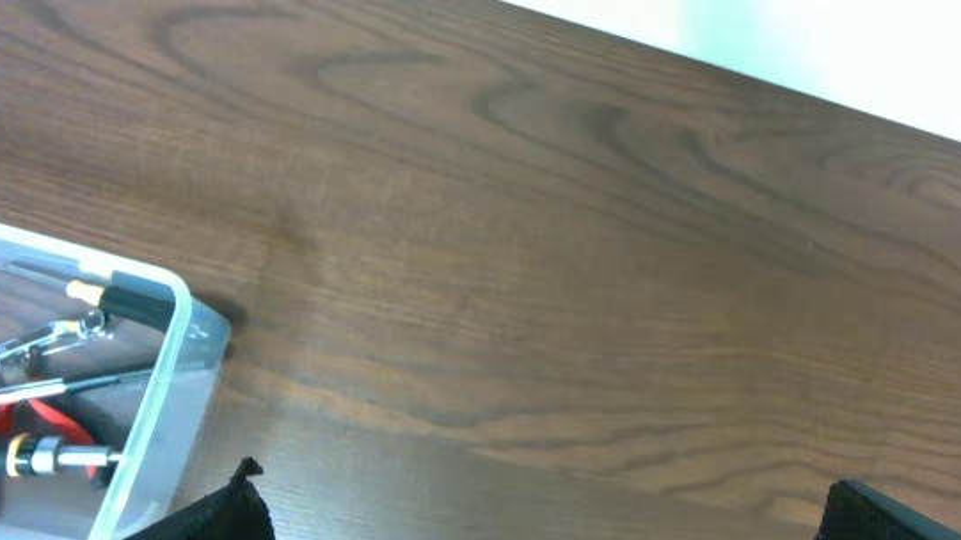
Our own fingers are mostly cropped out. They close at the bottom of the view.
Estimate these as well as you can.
Input: How far in front of the tool tip does the container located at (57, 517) sit along the gripper's axis, ignoring sideways offset?
Output: 20.2 centimeters
Input: lateral offset of the container from the end effector's fingertips.
Output: 30.7 centimeters left
